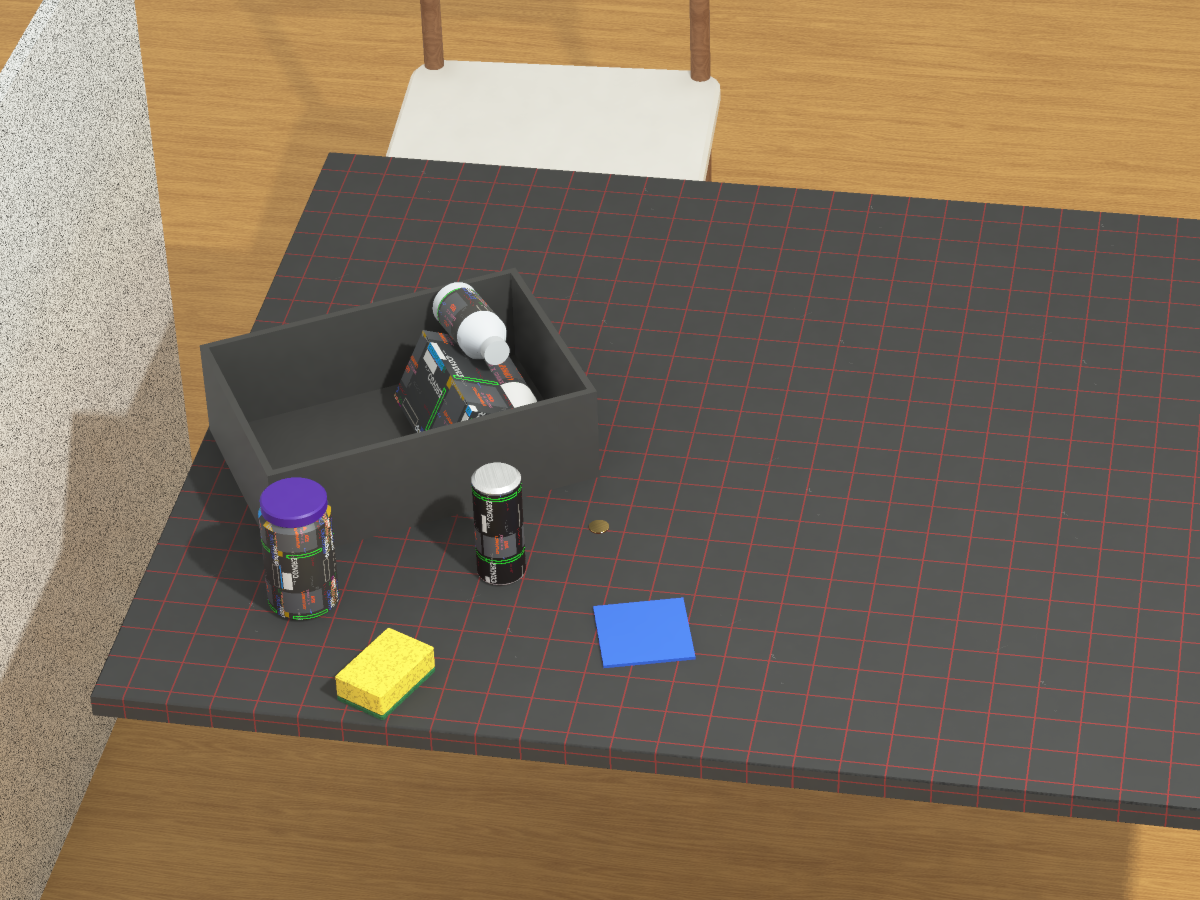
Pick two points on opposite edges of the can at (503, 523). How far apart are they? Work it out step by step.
Real span ≈ 5.2 cm
Edges: (474, 525), (523, 522)
Apparent span = √((523 − 474)² + (525 − 522)²) = 49 px
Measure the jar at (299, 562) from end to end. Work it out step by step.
Real span ≈ 15.6 cm
Edges: (290, 478), (306, 619)
Apparent span = √((306 − 290)² + (619 − 478)²) = 142 px
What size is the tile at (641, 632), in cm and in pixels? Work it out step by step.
Real span ≈ 9.8 cm
Edges: (598, 637), (689, 628)
Apparent span = √((689 − 598)² + (637 − 628)²) = 91 px
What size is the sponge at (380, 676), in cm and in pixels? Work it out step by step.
Real span ≈ 10.1 cm
Edges: (351, 705), (419, 641)
Apparent span = √((419 − 351)² + (705 − 641)²) = 93 px
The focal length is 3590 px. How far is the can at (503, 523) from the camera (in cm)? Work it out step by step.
Depth = focal length × real span ÷ apparent span = 3590 × 5.2 ÷ 49 = 381.0 cm
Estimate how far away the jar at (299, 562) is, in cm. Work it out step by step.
Depth = focal length × real span ÷ apparent span = 3590 × 15.6 ÷ 142 = 394.4 cm
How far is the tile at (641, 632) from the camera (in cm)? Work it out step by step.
Depth = focal length × real span ÷ apparent span = 3590 × 9.8 ÷ 91 = 386.6 cm
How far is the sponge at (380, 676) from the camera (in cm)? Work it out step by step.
Depth = focal length × real span ÷ apparent span = 3590 × 10.1 ÷ 93 = 389.9 cm
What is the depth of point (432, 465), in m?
3.935
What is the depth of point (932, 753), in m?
3.660
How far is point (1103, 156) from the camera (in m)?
5.694
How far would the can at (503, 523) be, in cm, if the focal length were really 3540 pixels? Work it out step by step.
Depth = focal length × real span ÷ apparent span = 3540 × 5.2 ÷ 49 = 375.7 cm
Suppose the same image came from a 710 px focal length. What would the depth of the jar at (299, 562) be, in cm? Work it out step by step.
Depth = focal length × real span ÷ apparent span = 710 × 15.6 ÷ 142 = 78.0 cm
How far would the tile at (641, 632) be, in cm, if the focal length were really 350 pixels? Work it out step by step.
Depth = focal length × real span ÷ apparent span = 350 × 9.8 ÷ 91 = 37.7 cm
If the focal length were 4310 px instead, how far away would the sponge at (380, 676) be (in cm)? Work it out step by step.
Depth = focal length × real span ÷ apparent span = 4310 × 10.1 ÷ 93 = 468.1 cm
